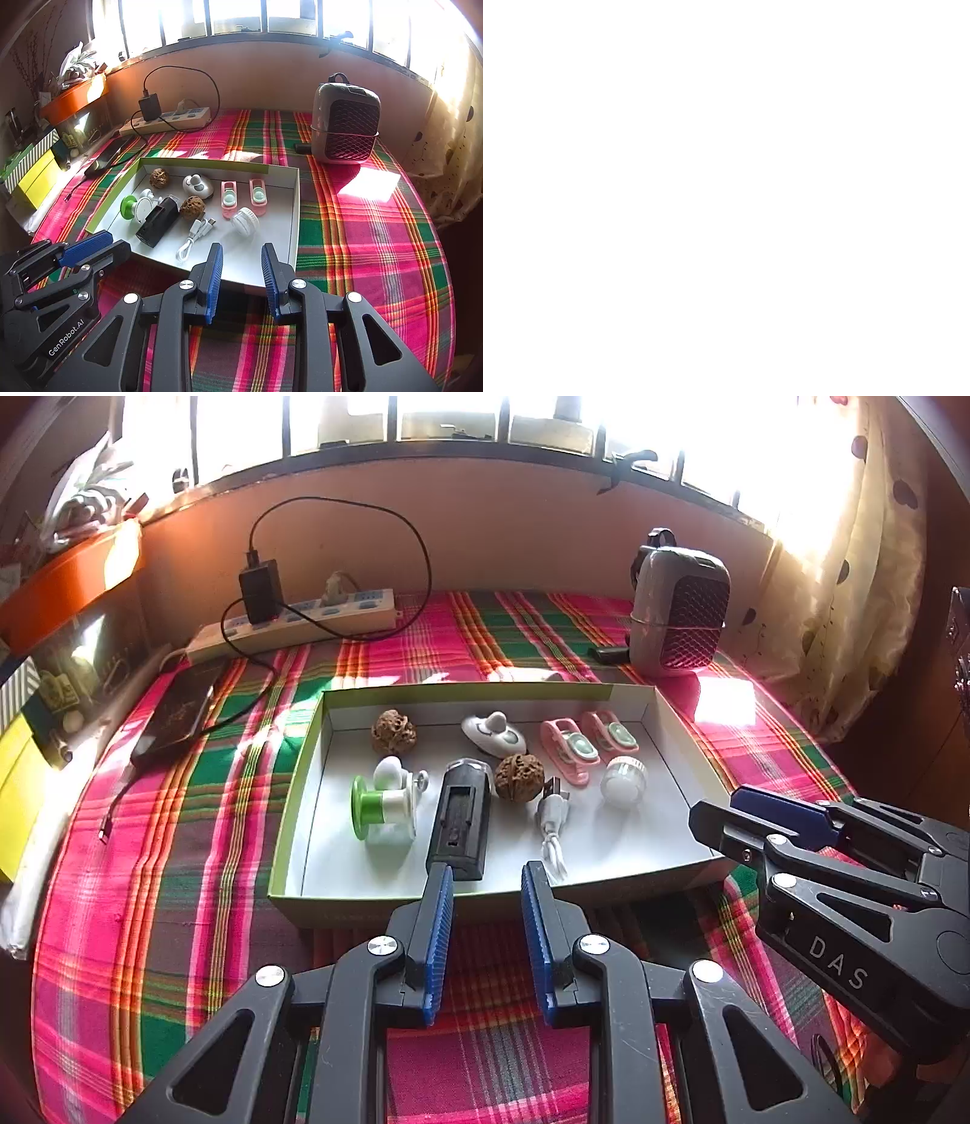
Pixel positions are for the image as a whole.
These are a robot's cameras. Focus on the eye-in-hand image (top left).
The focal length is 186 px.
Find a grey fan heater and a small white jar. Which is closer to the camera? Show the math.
Grey fan heater: pixel (343, 120), depth ~ 21.3 cm
Small white jar: pixel (245, 221), depth ~ 18.7 cm
Depths: 18.7 < 21.3
Closer to the camera: small white jar
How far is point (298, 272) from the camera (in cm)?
16.7
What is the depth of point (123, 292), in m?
0.156
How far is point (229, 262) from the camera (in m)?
0.180
